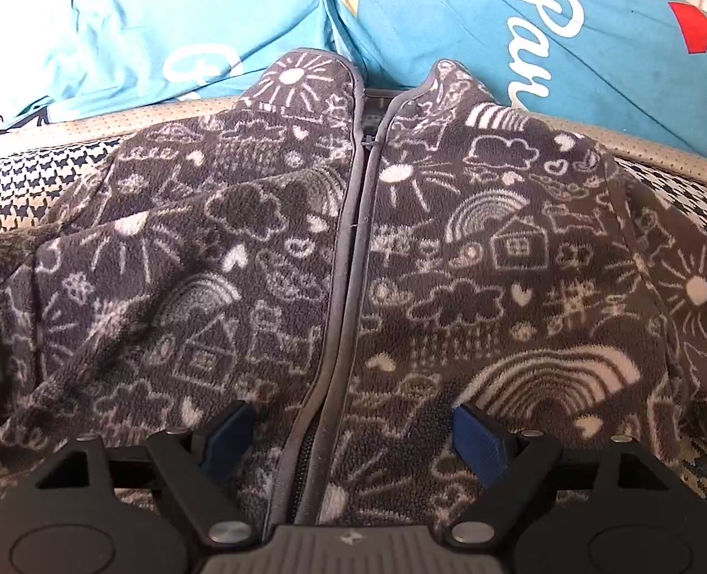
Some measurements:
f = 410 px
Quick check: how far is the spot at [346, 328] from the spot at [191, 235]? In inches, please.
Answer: about 3.1 in
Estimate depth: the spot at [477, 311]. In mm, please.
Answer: about 181 mm
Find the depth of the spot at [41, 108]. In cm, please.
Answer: about 32.0 cm
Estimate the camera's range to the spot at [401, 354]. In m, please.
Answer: about 0.171 m
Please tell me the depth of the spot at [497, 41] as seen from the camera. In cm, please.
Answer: about 28.1 cm
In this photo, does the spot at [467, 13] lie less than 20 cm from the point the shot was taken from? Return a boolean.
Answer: false
